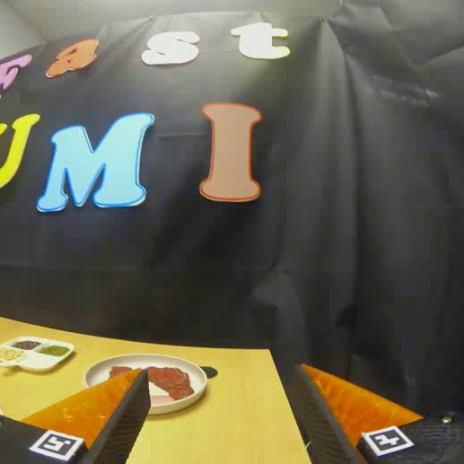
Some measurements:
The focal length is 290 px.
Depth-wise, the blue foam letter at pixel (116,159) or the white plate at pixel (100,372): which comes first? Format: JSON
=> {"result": "white plate"}
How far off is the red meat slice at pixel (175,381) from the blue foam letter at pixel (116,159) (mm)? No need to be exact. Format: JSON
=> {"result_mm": 622}
